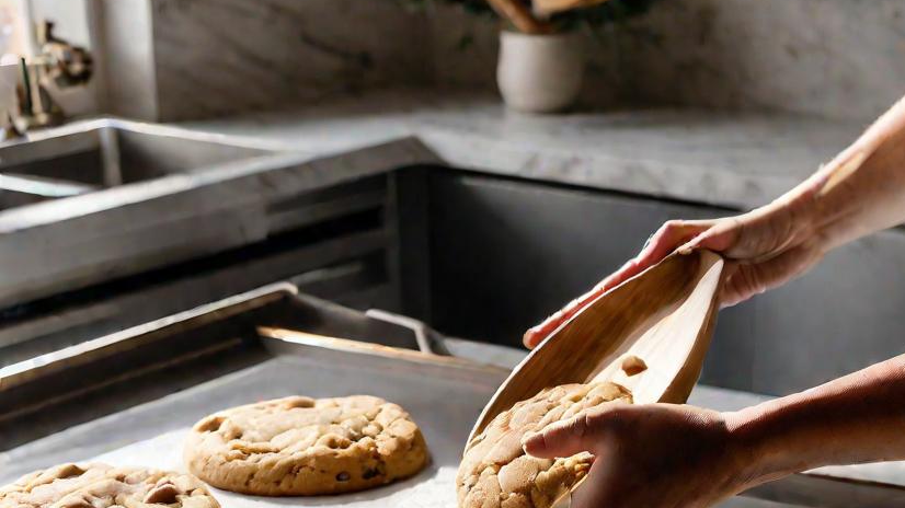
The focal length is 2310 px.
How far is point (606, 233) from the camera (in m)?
2.104
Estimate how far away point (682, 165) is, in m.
2.058
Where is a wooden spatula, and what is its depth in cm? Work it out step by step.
Position in the image: (629, 337)
Edges: (468, 436), (719, 290)
Span in pixels = √((719 - 468)² + (436 - 290)²) = 290 px
Physical span ≈ 18.9 cm
Distance = focal length · physical span / span in pixels = 2310 · 18.9 / 290 = 150.5 cm
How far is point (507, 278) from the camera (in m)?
2.180
